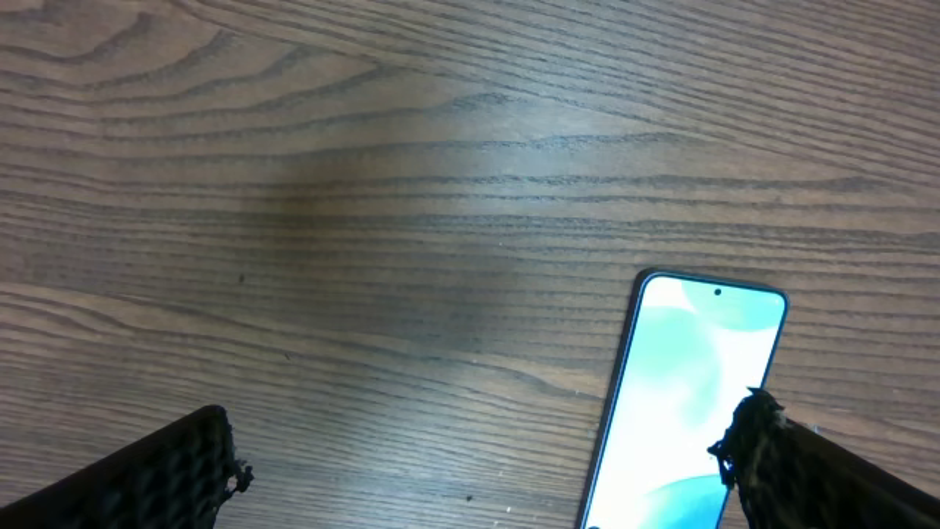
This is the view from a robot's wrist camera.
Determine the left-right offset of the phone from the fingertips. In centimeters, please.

11.2 centimeters to the right

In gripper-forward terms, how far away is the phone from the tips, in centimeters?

12.2 centimeters

